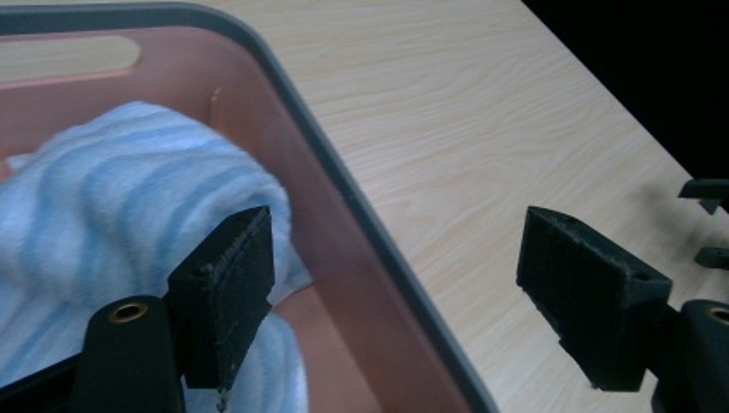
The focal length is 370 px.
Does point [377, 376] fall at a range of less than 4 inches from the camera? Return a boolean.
False
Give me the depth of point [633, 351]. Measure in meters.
Roughly 0.069 meters from the viewpoint.
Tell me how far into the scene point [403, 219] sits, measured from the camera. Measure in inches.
Close to 11.4 inches.
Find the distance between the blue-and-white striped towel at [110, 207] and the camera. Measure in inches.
Roughly 5.4 inches from the viewpoint.
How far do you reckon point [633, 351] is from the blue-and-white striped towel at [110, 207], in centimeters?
About 16.1 centimeters apart.
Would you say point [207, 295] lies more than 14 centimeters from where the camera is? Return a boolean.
False
